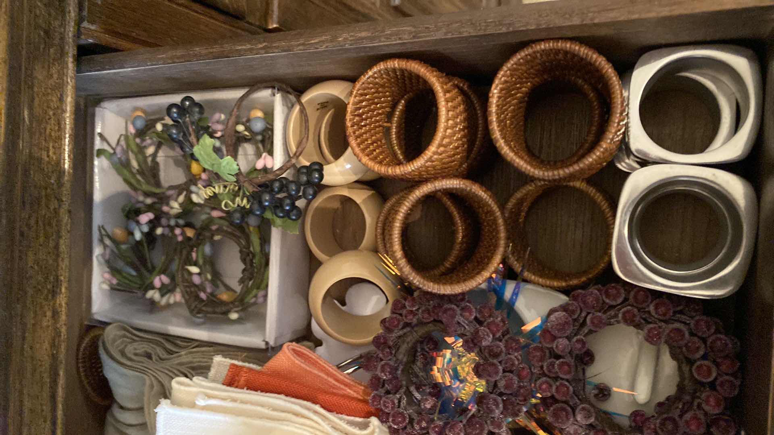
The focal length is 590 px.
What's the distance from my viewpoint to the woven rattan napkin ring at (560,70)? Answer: 230 mm
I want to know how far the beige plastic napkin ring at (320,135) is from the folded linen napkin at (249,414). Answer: 133 mm
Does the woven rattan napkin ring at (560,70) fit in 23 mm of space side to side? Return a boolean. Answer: false
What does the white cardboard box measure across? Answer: 118 mm
